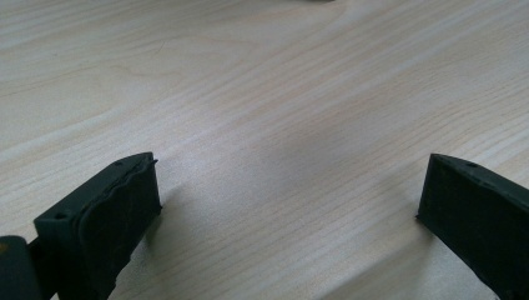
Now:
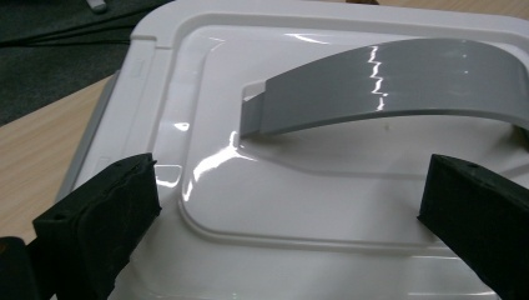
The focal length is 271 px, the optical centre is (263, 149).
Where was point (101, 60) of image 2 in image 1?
out of view
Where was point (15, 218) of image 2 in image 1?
out of view
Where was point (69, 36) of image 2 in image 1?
out of view
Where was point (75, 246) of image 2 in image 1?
on the gripper
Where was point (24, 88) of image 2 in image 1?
out of view
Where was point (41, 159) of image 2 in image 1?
out of view
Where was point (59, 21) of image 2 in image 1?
out of view
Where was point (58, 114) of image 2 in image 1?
out of view
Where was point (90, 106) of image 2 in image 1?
out of view
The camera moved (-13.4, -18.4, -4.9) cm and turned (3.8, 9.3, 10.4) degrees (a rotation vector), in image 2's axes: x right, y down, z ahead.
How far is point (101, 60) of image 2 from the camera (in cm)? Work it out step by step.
In image 1: out of view, so can't triangulate
Depth by eye ≈ 118.8 cm
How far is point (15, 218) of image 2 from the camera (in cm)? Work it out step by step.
In image 1: out of view, so can't triangulate
Depth by eye ≈ 21.7 cm
